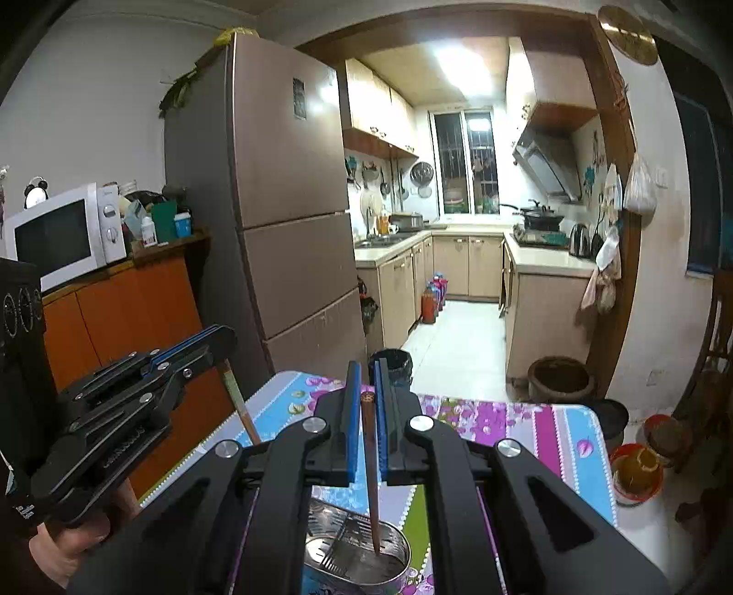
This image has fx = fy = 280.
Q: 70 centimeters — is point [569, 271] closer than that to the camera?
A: No
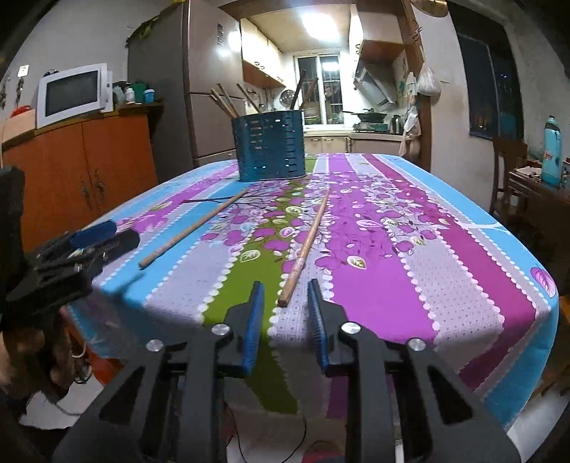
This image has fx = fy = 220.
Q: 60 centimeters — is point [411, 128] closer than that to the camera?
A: No
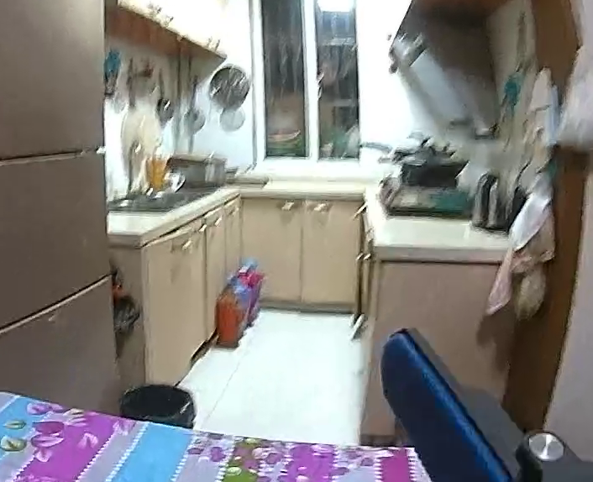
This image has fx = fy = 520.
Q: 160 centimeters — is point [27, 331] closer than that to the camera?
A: Yes
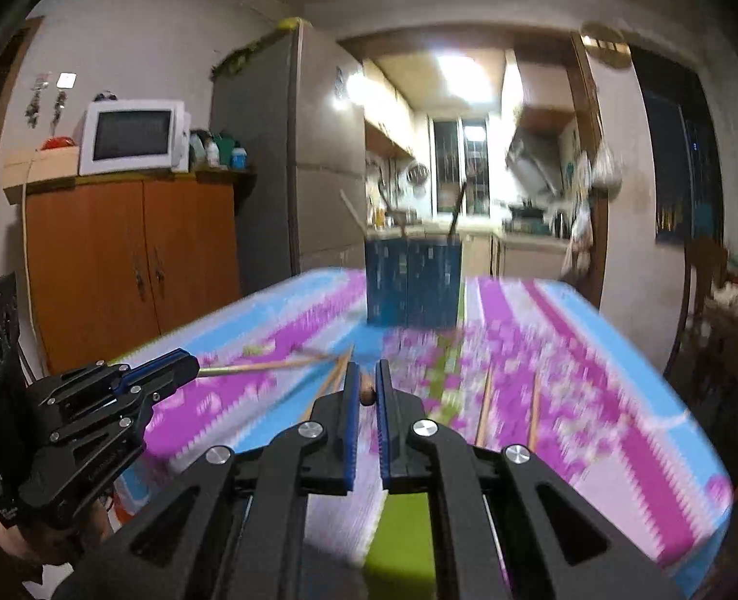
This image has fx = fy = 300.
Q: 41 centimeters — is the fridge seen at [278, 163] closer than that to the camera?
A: No
